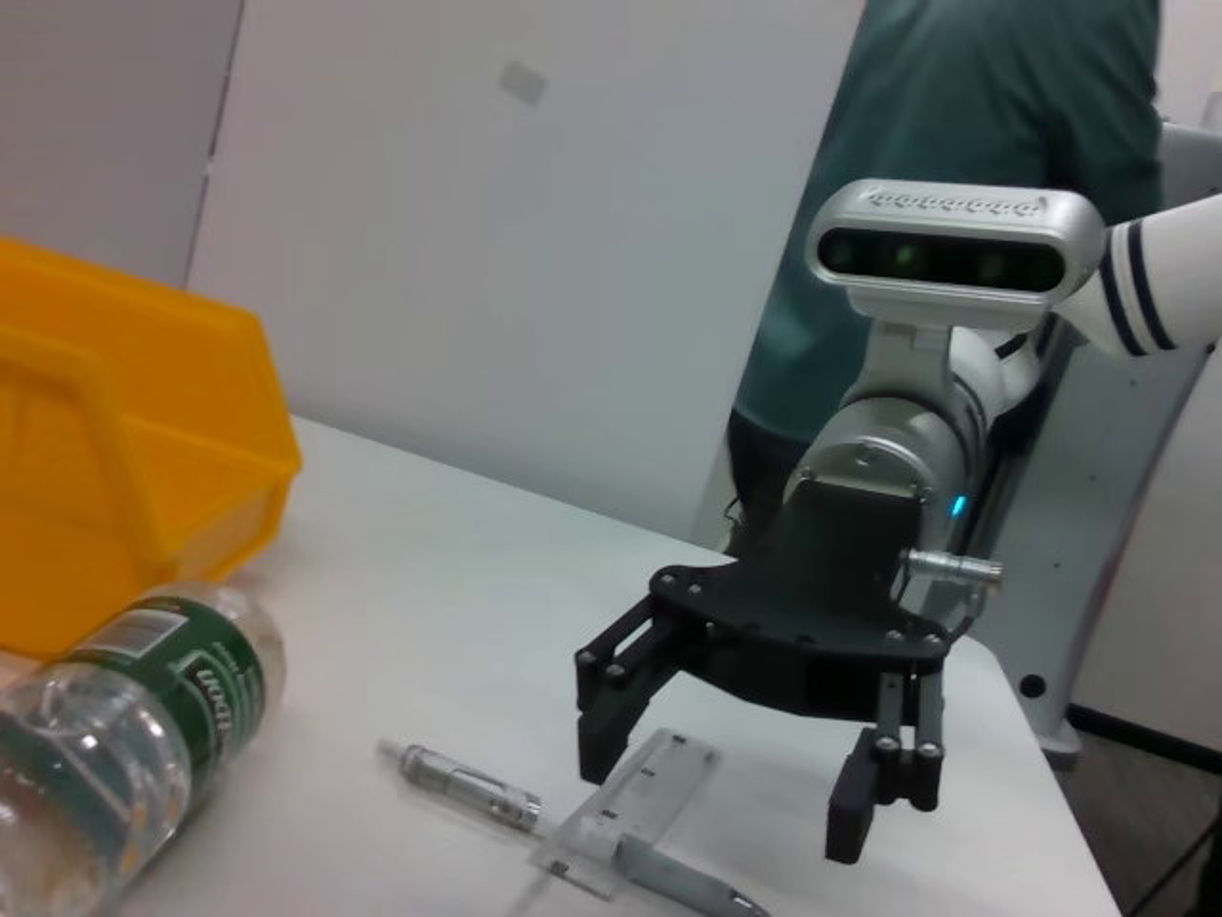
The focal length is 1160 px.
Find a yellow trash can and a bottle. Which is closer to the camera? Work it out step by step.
Yellow trash can: at (115, 478), depth ≈ 39.6 cm
Bottle: at (115, 736), depth ≈ 30.4 cm
Depths: 30.4 < 39.6
Closer to the camera: bottle
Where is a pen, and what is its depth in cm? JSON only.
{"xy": [459, 780], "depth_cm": 41.4}
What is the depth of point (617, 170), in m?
0.797
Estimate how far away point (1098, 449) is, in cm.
203.5
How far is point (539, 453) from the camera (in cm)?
84.8
